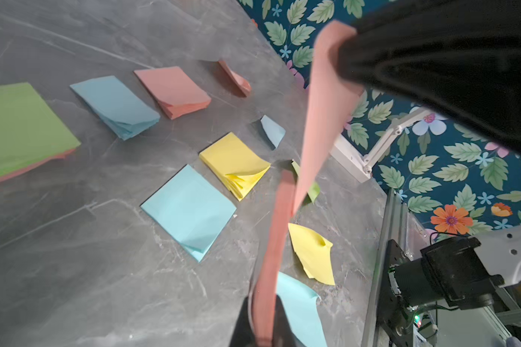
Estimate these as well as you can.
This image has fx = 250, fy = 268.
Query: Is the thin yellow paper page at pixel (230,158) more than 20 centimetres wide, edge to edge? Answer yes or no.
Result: no
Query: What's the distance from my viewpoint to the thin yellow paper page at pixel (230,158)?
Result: 34.6 centimetres
